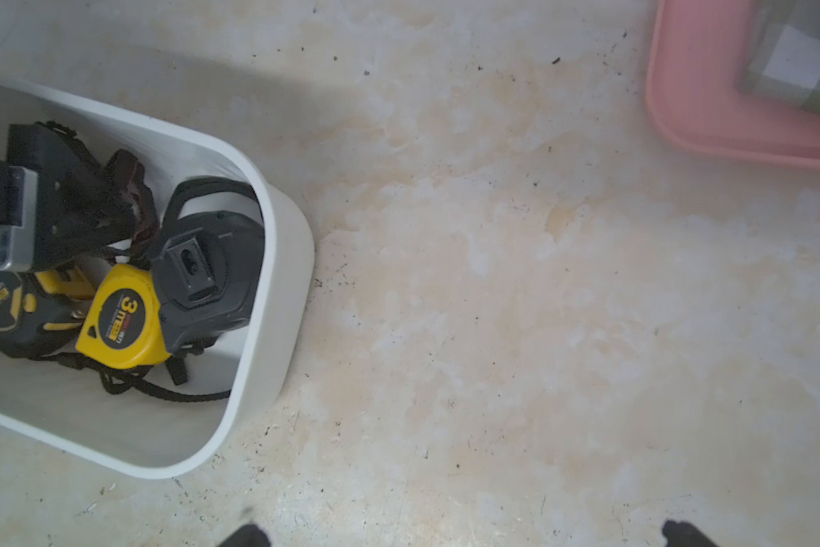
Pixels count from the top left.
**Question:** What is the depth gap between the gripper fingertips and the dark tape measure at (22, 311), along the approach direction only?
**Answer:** ~152 millimeters

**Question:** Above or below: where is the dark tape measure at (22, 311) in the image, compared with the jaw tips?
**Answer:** above

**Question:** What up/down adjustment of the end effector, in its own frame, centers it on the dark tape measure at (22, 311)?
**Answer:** down by 27 millimeters

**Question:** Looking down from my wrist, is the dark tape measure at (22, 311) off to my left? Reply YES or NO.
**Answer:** YES

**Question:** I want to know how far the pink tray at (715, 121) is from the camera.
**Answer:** ~231 millimeters

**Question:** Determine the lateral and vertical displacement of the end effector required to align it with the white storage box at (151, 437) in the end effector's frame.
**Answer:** left by 177 millimeters; down by 76 millimeters

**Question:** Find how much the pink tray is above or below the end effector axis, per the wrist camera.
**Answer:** up by 69 millimeters

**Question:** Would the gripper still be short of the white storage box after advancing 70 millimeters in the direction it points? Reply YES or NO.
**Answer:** YES

